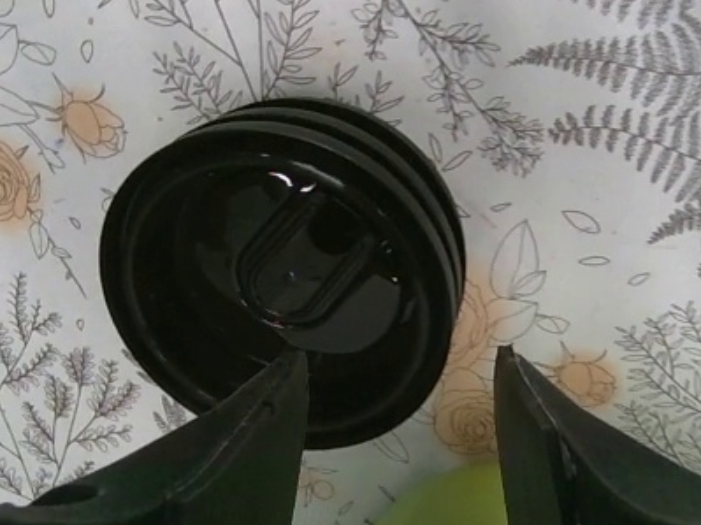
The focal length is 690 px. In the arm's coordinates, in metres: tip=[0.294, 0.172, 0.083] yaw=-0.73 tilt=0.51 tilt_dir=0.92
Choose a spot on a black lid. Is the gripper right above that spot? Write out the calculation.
Black lid: pixel (294, 225)
Spot straight below the gripper: (405, 321)
Gap right in the picture: about -0.029 m
Gap up in the picture: about 0.021 m
Picture right, in the arm's axes = (cos(yaw), sin(yaw)) = (cos(-0.73), sin(-0.73)) = (0.745, -0.667)
Picture up, in the arm's axes = (-sin(yaw), cos(yaw)) = (0.667, 0.745)
Move = gap right * picture right + gap up * picture up = -0.029 * (0.745, -0.667) + 0.021 * (0.667, 0.745) = (-0.008, 0.035) m
Goal = tip + move = (0.294, 0.172) + (-0.008, 0.035) = (0.286, 0.207) m
Distance to move = sqrt((-0.008)^2 + 0.035^2) = 0.036 m
Lined up (within 0.02 m)? 0.036 >= 0.02, so no
